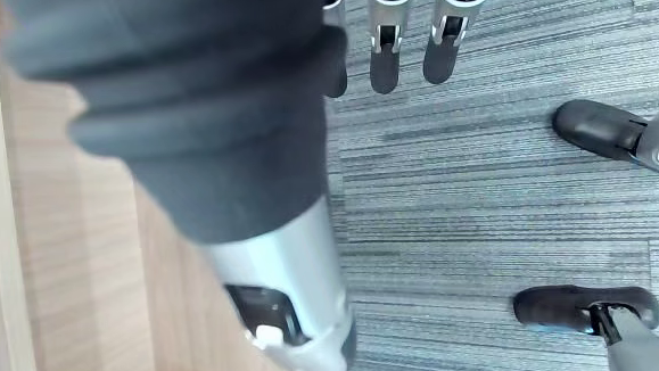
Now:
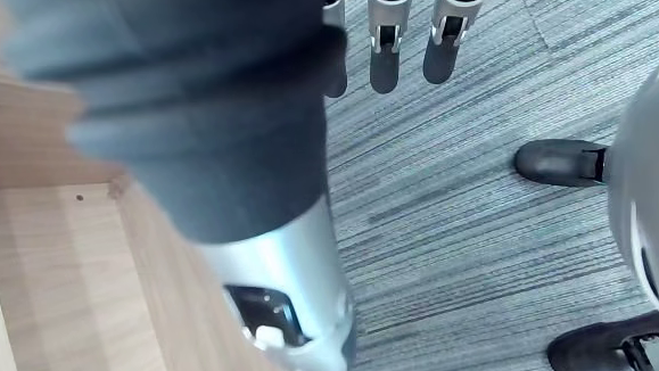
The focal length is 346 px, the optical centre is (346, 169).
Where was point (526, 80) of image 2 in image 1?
[598, 33]
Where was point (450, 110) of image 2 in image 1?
[507, 44]
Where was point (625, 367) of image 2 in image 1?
[586, 326]
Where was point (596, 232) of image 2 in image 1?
[605, 205]
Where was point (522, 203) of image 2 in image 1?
[545, 159]
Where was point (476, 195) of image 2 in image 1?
[502, 139]
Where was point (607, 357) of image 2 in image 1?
[571, 315]
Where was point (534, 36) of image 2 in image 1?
out of view
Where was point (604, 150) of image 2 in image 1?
[649, 127]
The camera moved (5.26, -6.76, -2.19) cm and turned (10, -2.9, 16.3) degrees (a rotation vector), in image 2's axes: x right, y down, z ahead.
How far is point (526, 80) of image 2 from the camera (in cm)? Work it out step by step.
In image 1: (598, 33)
Lens distortion: small
With the camera's turn undone = (598, 33) rotated by (-10, 2.9, -16.3) degrees = (568, 31)
Shift in y = 31 - 80 = -49 px
Pixels from centre = 31 - 169 = -138 px
Depth = (focal length · move down - pixels from centre · move ahead) / shift = (346 · (-6.76) - (-138) · (-2.19)) / (-49) = (-2338.96 - 302.22) / (-49) = -2641.18 / (-49) = 53.9 cm
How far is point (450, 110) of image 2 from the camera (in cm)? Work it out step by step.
In image 1: (507, 44)
Lens distortion: small
With the camera's turn undone = (507, 44) rotated by (-10, 2.9, -16.3) degrees = (487, 66)
Shift in y = 66 - 110 = -44 px
Pixels from centre = 66 - 169 = -103 px
Depth = (focal length · move down - pixels from centre · move ahead) / shift = (346 · (-6.76) - (-103) · (-2.19)) / (-44) = (-2338.96 - 225.57) / (-44) = -2564.53 / (-44) = 58.3 cm
